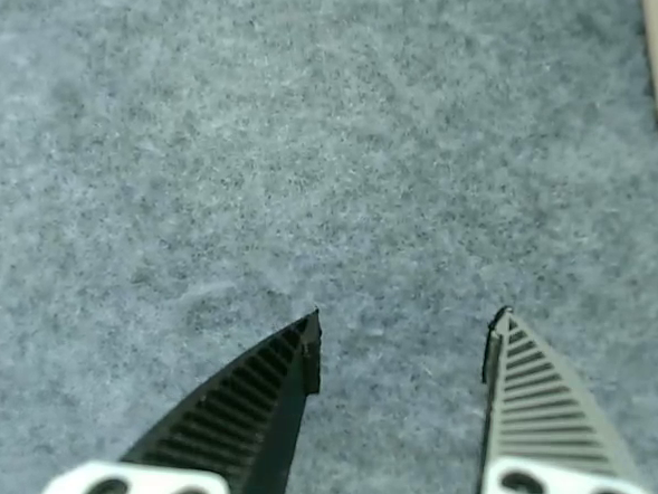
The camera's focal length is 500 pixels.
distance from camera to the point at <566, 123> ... 13cm
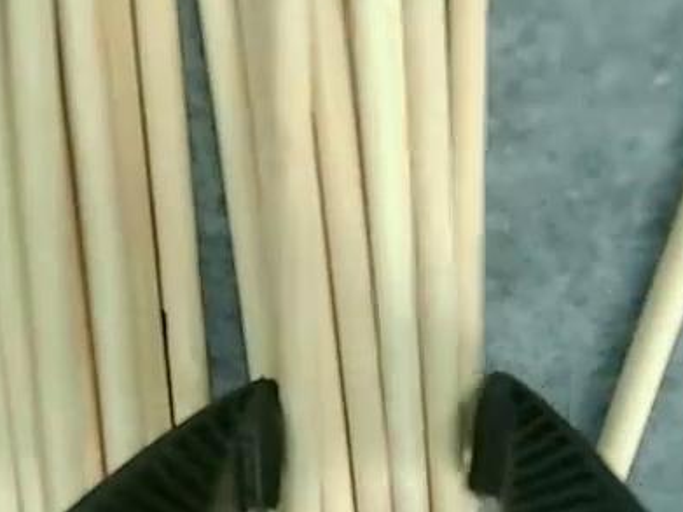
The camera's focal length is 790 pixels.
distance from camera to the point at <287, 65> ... 11cm
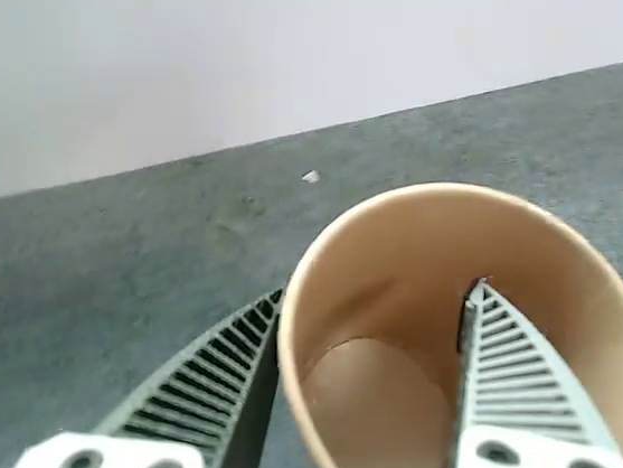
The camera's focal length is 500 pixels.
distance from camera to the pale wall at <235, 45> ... 38cm
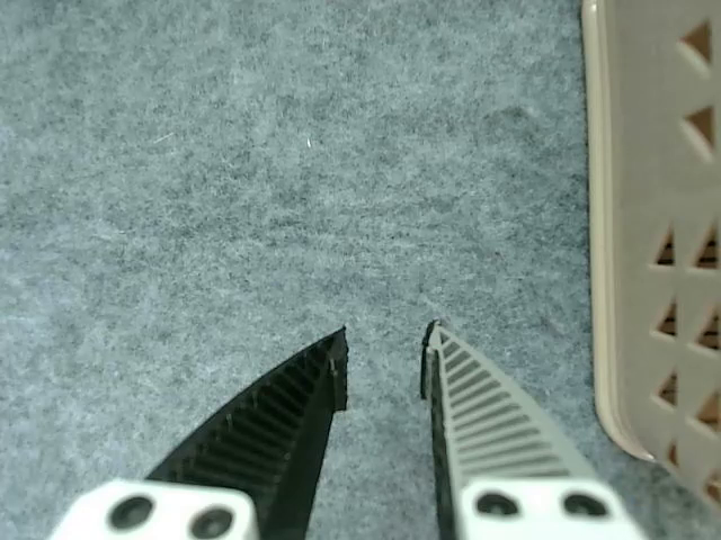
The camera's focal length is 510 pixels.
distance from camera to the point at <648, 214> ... 13cm
